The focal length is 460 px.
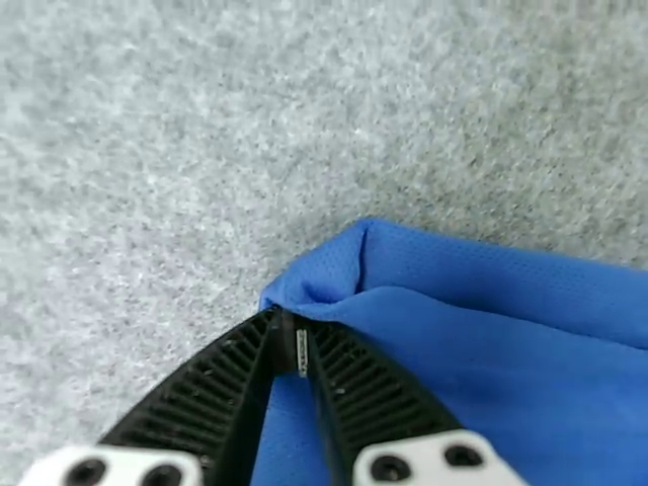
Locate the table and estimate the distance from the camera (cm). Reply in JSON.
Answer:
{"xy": [201, 123], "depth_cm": 10.5}

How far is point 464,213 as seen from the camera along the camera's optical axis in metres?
0.112

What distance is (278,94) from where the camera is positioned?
0.340ft

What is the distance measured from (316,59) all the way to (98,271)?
0.074 metres

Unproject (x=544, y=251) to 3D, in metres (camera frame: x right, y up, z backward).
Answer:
(0.059, -0.003, -0.117)

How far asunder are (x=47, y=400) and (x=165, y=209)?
0.066 m

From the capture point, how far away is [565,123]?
106 millimetres

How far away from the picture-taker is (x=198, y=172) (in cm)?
10.9

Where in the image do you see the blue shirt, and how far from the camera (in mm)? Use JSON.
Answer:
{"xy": [485, 334], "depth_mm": 126}

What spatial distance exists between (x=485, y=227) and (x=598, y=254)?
0.031 meters

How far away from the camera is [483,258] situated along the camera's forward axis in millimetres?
116

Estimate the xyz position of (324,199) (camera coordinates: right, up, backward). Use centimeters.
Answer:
(0.3, 0.9, -11.1)

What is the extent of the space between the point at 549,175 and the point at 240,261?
0.077 meters

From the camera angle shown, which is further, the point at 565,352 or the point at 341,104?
the point at 565,352

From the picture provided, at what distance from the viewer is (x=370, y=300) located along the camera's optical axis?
119mm

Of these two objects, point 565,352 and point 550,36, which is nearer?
point 550,36

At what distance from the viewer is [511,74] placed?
10.2 cm

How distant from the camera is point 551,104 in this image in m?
0.104
